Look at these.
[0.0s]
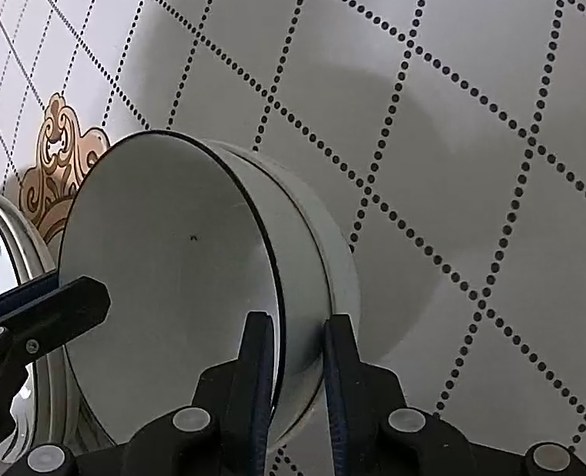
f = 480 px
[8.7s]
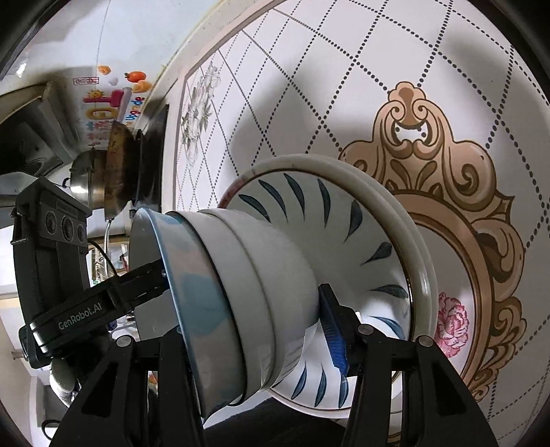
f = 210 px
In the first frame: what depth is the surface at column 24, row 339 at 13.1 centimetres
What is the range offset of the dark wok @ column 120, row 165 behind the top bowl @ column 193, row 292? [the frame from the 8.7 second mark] 34.5 centimetres
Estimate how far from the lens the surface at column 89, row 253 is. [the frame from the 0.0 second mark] 16.7 centimetres
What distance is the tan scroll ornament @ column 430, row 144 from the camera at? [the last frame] 9.6 centimetres
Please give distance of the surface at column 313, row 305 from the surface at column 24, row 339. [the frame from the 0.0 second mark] 9.1 centimetres
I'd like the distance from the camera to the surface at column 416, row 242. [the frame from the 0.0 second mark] 18.1 centimetres
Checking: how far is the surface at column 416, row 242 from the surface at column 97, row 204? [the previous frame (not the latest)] 11.9 centimetres
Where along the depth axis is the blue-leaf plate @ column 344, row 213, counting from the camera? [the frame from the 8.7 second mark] 10.8 centimetres
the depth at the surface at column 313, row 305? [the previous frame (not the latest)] 12.0 centimetres
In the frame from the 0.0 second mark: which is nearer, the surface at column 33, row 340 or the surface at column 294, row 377 the surface at column 294, row 377
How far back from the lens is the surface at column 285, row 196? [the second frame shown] 13.8 centimetres
